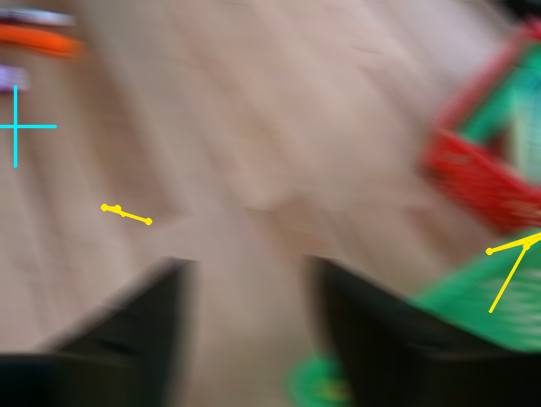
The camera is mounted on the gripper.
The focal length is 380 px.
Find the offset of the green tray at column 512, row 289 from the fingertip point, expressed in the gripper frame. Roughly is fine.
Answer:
154 mm to the right; 61 mm down; 84 mm forward.
